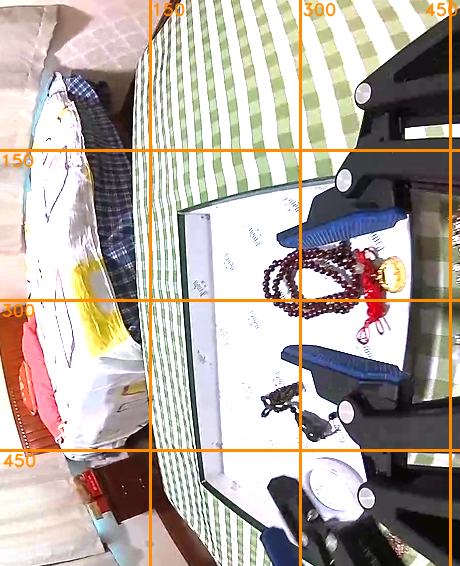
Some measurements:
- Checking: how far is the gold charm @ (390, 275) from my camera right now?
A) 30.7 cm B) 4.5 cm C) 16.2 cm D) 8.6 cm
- C
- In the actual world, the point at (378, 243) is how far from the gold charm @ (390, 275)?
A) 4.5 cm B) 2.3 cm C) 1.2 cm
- B
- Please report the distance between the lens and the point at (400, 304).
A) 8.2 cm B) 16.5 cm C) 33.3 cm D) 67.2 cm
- B
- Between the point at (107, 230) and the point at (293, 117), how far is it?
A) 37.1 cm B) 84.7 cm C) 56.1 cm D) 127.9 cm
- C
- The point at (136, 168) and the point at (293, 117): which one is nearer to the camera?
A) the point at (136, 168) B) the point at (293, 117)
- B
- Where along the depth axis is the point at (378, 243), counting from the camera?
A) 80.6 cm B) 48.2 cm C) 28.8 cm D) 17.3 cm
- D
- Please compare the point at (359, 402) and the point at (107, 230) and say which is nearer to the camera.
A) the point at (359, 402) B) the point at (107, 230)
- A
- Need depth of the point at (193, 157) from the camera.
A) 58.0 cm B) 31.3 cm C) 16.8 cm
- B
